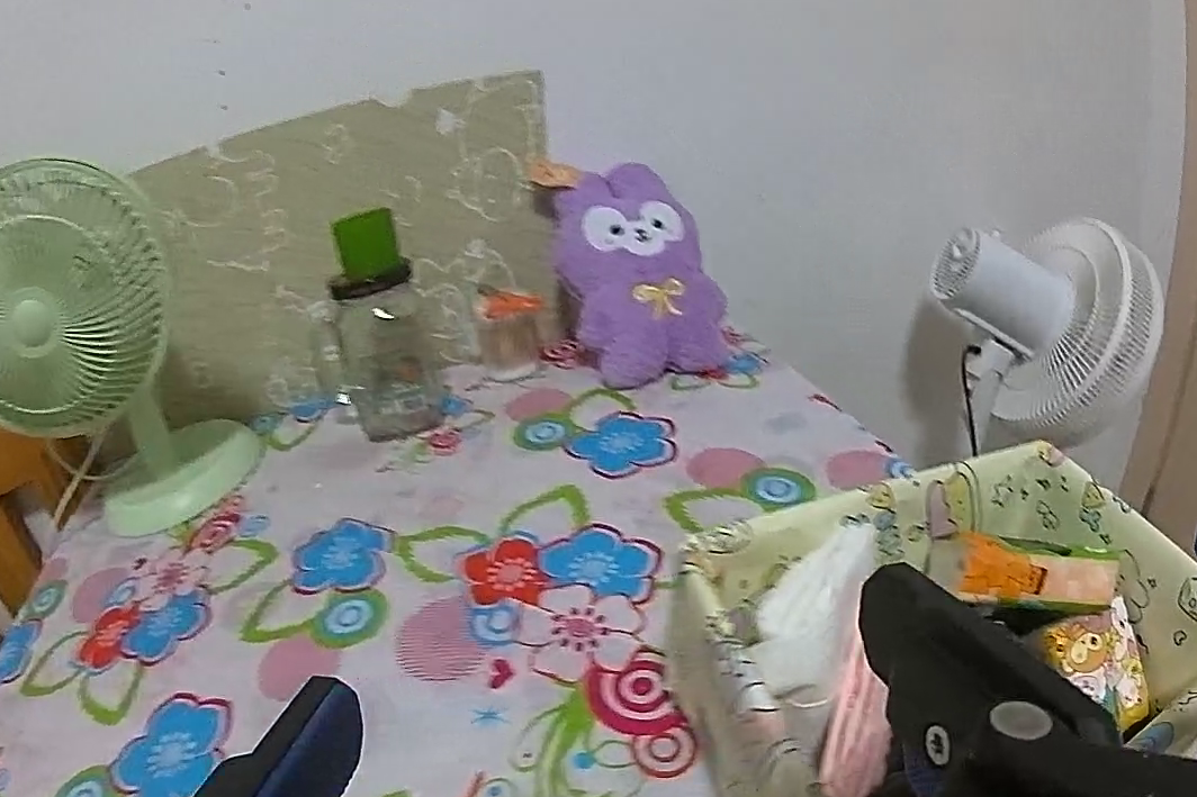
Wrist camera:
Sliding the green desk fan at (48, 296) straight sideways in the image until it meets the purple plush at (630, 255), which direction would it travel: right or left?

right

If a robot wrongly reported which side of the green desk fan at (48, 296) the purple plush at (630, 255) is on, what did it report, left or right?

left

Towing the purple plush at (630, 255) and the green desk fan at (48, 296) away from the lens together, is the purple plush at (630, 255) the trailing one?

no

